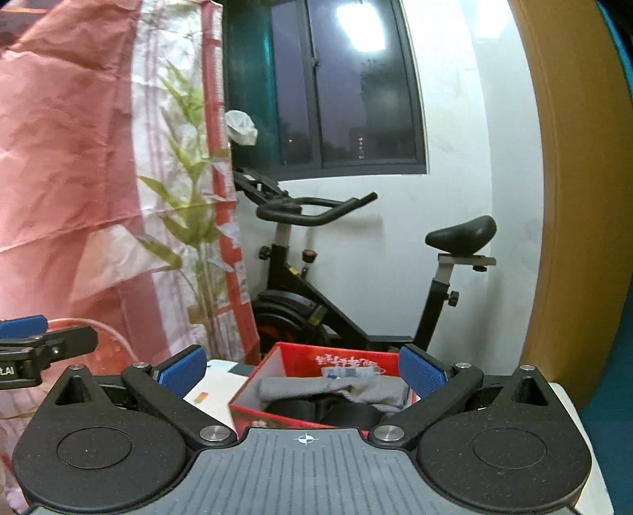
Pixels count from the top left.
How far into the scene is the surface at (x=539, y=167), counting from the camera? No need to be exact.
about 0.50 m
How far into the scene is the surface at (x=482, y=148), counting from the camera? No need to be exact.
about 0.93 m
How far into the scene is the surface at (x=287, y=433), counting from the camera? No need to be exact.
about 0.06 m
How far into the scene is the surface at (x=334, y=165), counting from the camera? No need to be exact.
about 1.31 m
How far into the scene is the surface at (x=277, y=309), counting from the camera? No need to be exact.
about 1.12 m
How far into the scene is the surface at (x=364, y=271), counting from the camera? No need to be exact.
about 1.27 m
